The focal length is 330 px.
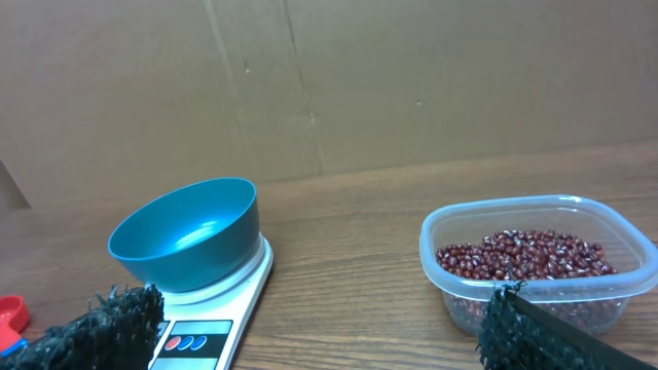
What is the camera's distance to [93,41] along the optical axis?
2.082 ft

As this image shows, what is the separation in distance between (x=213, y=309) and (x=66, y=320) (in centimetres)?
22.7

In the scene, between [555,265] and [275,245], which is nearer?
[555,265]

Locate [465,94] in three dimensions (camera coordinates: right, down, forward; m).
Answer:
(0.227, -0.147, 0.545)

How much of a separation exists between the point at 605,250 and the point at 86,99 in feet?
2.869

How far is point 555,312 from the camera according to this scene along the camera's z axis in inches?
9.09

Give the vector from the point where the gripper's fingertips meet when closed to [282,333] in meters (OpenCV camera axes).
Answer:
(-0.043, 0.112, 0.232)

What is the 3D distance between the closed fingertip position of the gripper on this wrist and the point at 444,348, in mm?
230

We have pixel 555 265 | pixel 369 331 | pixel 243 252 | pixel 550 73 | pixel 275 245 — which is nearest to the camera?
pixel 555 265

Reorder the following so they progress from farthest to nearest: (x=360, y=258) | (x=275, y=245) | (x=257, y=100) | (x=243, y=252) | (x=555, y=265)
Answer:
(x=257, y=100) > (x=275, y=245) > (x=360, y=258) > (x=243, y=252) > (x=555, y=265)

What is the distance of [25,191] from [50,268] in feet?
1.510

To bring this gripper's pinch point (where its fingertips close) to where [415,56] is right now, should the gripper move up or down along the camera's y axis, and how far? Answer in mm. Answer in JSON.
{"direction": "up", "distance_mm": 240}

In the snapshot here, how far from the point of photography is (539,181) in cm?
47.1

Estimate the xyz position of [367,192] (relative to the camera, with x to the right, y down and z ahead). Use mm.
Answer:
(68, 15, 553)

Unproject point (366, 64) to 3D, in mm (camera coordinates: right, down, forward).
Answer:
(67, -199, 557)

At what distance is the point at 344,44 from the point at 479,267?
1.354 feet

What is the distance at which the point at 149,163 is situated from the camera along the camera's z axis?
0.733m

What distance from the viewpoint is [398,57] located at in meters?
0.541

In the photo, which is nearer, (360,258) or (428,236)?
(428,236)

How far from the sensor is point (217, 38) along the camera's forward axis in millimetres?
586

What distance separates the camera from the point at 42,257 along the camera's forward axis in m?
0.593

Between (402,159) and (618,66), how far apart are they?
341 millimetres

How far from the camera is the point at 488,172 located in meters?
0.527

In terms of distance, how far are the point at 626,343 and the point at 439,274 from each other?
149mm

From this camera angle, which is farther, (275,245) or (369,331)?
(275,245)

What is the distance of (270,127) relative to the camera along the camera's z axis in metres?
0.640

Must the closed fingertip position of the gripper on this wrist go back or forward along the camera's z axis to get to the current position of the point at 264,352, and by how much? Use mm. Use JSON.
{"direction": "forward", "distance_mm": 217}
